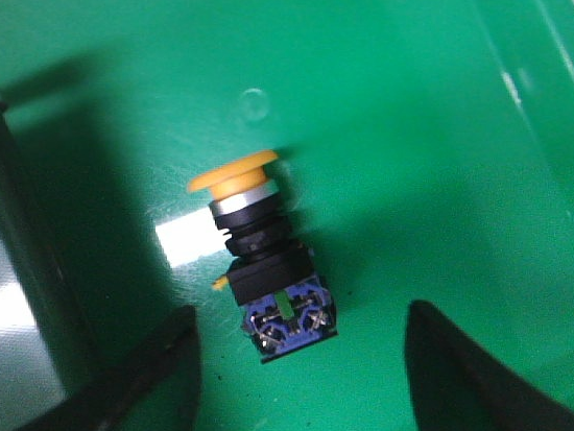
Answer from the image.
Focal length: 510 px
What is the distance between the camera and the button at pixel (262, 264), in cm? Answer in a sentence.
The distance from the camera to the button at pixel (262, 264) is 17.7 centimetres.
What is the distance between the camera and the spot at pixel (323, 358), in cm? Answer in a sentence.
The distance from the camera to the spot at pixel (323, 358) is 21.7 centimetres.
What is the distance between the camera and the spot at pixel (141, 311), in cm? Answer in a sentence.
The distance from the camera to the spot at pixel (141, 311) is 21.9 centimetres.
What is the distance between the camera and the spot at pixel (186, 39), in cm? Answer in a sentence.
The distance from the camera to the spot at pixel (186, 39) is 21.5 centimetres.
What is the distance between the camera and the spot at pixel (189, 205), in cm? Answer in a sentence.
The distance from the camera to the spot at pixel (189, 205) is 21.7 centimetres.
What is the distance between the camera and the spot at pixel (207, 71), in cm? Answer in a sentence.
The distance from the camera to the spot at pixel (207, 71) is 21.5 centimetres.
